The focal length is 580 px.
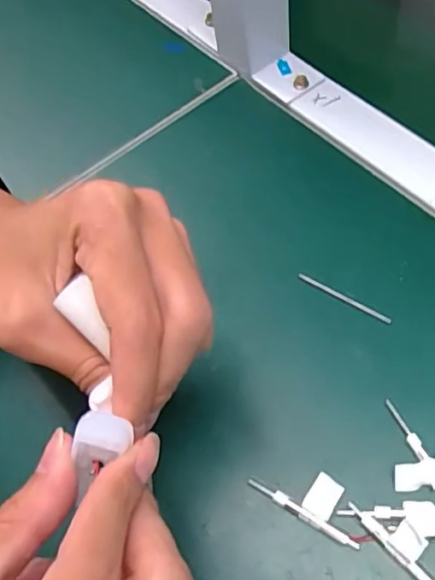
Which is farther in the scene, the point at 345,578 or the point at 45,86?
the point at 45,86

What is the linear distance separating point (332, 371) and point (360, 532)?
0.08 meters

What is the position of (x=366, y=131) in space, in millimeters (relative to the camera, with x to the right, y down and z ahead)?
(103, -110, 396)

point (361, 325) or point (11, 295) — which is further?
point (361, 325)

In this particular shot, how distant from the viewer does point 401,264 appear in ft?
1.08

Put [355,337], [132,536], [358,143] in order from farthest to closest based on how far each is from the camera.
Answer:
[358,143] > [355,337] > [132,536]

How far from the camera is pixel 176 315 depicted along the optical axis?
207mm

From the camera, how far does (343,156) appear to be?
1.252 feet

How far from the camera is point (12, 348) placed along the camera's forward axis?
0.22 m

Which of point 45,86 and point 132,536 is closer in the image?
point 132,536

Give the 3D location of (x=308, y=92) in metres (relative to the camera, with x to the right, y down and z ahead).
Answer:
(0.065, -0.142, 0.414)

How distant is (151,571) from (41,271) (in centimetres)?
11.1

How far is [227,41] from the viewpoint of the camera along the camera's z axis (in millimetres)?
436

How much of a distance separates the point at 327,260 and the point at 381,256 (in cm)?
3.1

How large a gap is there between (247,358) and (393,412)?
8.3cm

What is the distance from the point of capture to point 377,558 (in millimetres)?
255

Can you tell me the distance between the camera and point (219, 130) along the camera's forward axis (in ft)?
1.39

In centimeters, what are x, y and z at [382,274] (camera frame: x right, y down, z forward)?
(9.4, -0.9, 32.6)

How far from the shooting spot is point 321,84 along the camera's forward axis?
42.0 centimetres

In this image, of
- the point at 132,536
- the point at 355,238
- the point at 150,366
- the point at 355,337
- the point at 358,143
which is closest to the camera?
the point at 132,536

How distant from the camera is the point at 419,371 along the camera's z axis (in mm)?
294

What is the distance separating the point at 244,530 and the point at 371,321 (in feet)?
0.42

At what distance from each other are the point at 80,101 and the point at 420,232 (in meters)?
0.41
